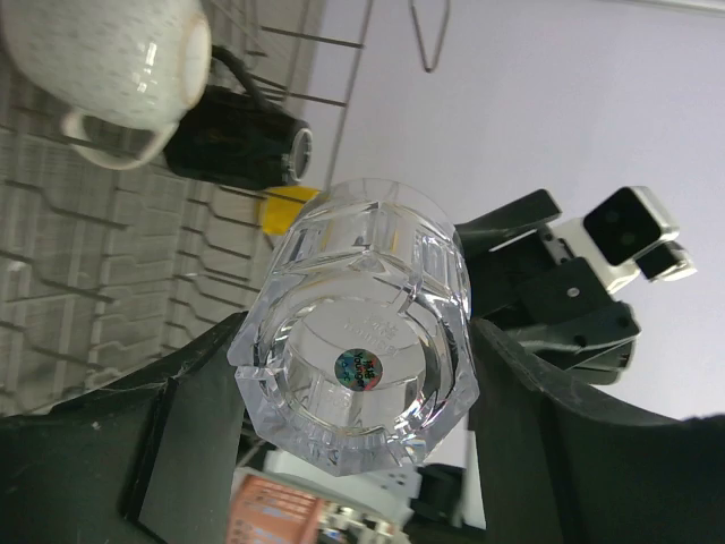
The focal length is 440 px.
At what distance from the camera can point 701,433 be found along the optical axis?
0.043 m

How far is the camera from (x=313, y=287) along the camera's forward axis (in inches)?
4.26

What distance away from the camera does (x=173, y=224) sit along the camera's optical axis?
18.47 inches

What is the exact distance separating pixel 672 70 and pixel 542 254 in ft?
2.185

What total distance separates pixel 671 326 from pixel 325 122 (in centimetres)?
72.1

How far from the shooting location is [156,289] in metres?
0.466

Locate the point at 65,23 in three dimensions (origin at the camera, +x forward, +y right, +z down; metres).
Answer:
(0.215, -0.146, -0.123)

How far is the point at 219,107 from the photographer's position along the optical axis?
14.36 inches

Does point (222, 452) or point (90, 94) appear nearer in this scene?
point (222, 452)

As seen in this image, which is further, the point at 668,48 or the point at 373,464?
the point at 668,48

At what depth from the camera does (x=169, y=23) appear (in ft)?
0.754

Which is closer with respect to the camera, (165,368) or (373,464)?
(165,368)

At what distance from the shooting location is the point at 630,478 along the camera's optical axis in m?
0.054

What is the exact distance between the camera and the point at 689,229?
2.429ft

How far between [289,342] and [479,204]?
2.437 ft

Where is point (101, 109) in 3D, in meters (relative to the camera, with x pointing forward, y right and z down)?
(0.246, -0.147, -0.092)

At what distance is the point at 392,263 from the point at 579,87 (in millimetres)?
797
